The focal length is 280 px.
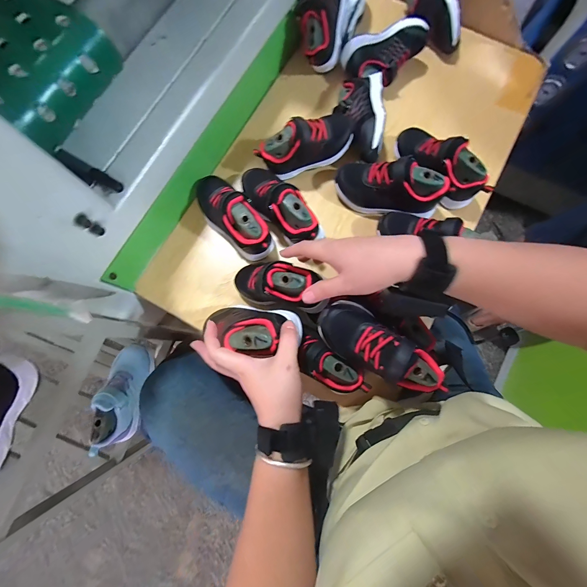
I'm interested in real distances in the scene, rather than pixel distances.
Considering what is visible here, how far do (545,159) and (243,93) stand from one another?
1137 mm

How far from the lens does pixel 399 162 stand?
432mm

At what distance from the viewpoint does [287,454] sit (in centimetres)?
29.1

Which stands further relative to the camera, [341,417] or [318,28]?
[318,28]

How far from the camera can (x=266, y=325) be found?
1.176 ft

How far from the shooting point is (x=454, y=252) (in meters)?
0.266

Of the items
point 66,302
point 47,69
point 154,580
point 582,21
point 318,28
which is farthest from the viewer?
point 154,580

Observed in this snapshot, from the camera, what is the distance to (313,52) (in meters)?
0.503

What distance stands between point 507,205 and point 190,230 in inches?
57.94

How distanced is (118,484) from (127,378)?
871mm

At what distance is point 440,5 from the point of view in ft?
1.704

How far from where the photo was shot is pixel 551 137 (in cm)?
93.4

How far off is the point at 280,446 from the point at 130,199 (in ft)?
1.193

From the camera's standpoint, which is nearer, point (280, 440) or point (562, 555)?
point (562, 555)

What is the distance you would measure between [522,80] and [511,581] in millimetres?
778

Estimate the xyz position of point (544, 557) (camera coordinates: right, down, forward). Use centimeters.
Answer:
(13.3, 14.0, 14.7)

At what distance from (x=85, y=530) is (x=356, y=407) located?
1.320 metres

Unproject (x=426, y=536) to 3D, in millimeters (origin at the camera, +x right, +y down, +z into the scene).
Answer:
(85, 156, 178)

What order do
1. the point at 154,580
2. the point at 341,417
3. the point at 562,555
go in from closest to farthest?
1. the point at 562,555
2. the point at 341,417
3. the point at 154,580

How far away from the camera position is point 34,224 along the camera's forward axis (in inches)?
11.03

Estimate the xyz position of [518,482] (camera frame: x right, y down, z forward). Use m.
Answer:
(0.145, 0.122, 0.179)

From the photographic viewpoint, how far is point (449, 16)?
0.516 m

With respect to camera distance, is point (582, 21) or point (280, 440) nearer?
point (280, 440)
